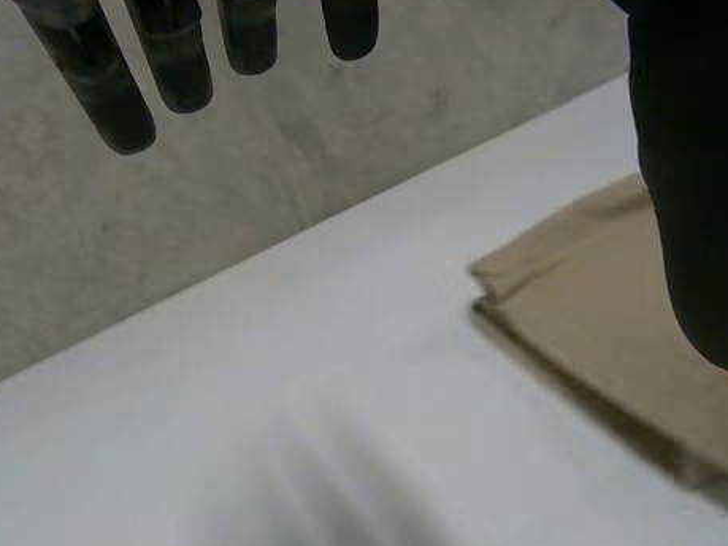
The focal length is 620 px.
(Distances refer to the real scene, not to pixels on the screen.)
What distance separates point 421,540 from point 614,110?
65.8 cm

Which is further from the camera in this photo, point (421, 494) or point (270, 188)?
point (270, 188)

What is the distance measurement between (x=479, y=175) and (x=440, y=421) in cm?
43.2

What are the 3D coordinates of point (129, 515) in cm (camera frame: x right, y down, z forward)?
(-13.2, 13.6, 34.5)

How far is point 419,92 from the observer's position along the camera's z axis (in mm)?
771

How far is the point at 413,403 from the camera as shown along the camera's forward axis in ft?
1.158

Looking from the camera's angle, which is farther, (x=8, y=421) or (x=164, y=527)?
(x=8, y=421)

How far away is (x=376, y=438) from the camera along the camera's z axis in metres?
0.336

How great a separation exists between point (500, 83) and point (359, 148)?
0.703ft

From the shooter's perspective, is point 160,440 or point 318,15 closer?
point 160,440

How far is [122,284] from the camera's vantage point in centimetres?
68.3

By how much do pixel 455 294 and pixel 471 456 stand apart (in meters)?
0.170

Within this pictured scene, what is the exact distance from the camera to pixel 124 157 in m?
0.655

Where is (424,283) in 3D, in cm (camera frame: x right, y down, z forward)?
(4.8, 0.8, 49.5)

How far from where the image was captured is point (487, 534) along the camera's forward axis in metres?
0.259

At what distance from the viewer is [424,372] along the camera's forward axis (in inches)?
14.81

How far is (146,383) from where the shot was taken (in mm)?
505

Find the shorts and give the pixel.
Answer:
(592, 318)
